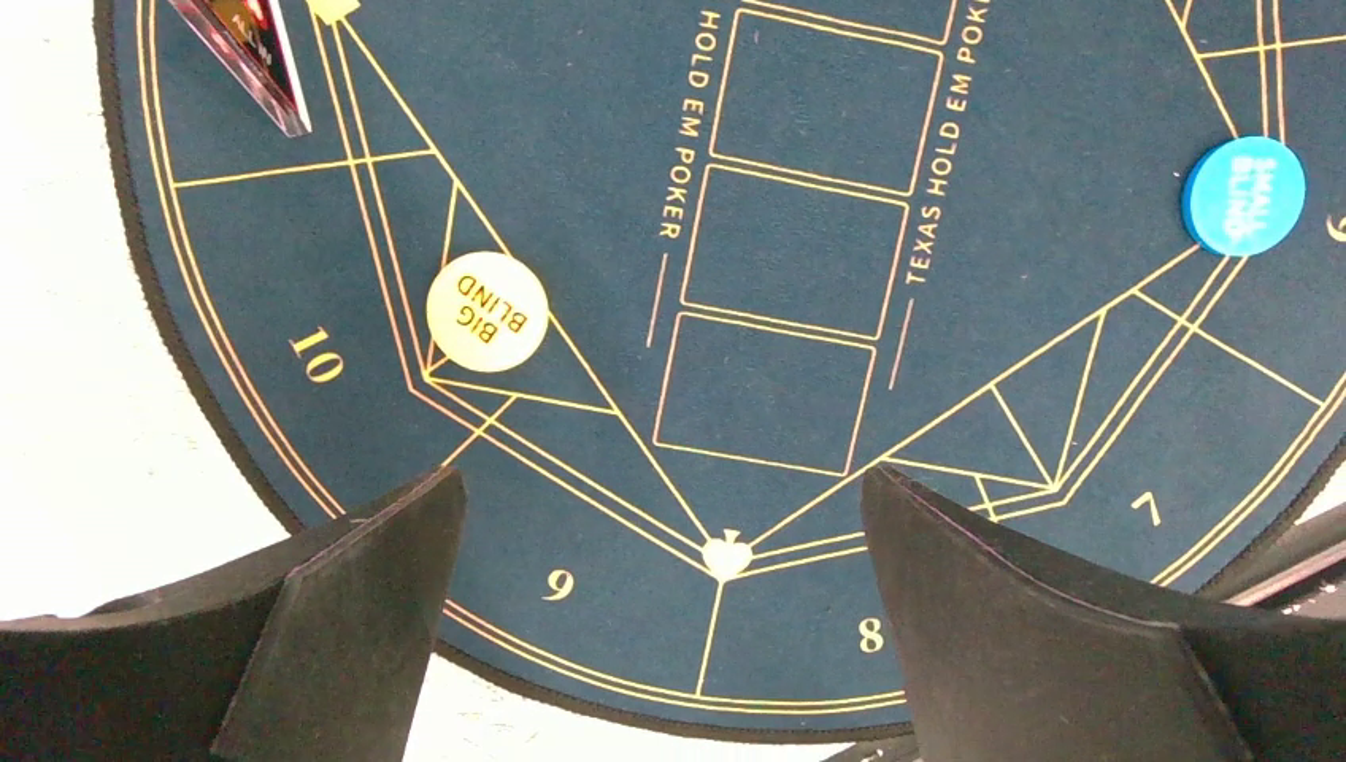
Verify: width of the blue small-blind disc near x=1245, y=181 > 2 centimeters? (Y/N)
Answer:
Y
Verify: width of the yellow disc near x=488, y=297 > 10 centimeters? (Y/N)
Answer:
N
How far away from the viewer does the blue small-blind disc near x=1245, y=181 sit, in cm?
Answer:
29.1 centimeters
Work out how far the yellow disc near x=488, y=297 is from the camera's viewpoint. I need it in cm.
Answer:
28.6 centimeters
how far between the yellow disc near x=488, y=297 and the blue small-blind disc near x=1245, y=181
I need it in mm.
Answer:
328 millimeters
